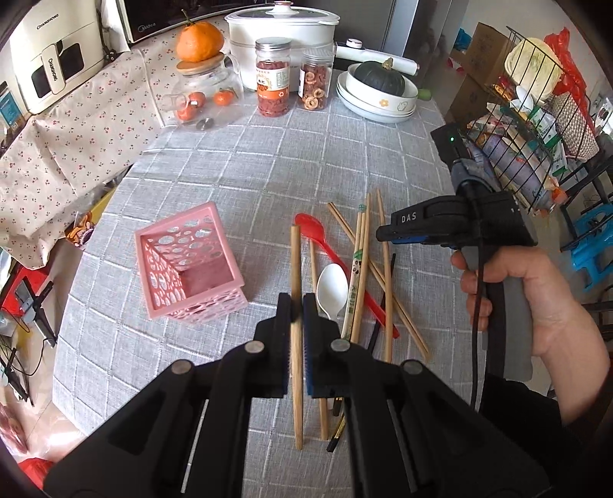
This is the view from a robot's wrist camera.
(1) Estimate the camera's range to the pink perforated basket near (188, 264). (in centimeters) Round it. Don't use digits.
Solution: Twenty-four centimetres.
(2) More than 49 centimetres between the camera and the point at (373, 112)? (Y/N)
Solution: N.
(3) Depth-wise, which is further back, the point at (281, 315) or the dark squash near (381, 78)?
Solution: The dark squash near (381, 78).
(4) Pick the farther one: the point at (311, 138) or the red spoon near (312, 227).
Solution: The point at (311, 138).
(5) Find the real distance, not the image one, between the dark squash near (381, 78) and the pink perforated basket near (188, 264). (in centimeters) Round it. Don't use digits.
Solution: Forty-two centimetres.
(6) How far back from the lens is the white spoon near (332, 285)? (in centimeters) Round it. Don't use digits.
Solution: Twenty-five centimetres.
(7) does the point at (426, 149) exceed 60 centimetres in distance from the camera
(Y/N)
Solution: N.
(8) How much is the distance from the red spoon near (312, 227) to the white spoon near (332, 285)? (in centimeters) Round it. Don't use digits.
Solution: Seven centimetres.
